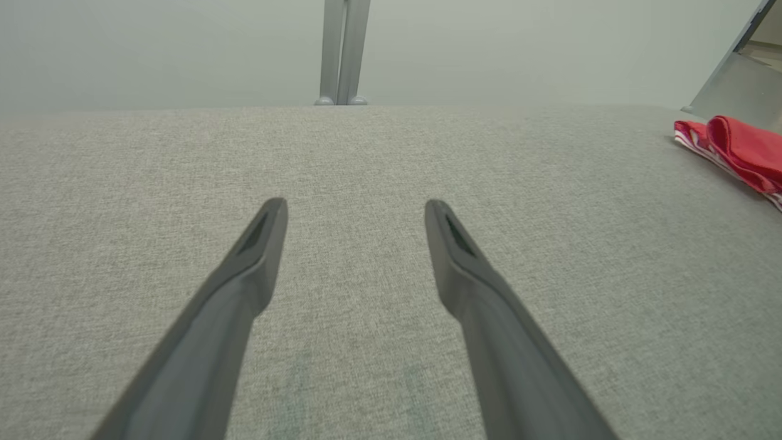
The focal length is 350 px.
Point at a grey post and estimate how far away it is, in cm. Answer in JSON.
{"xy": [344, 18], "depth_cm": 59.2}
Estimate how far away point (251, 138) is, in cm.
28.9
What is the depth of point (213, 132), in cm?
29.4
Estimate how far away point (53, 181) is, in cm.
22.3
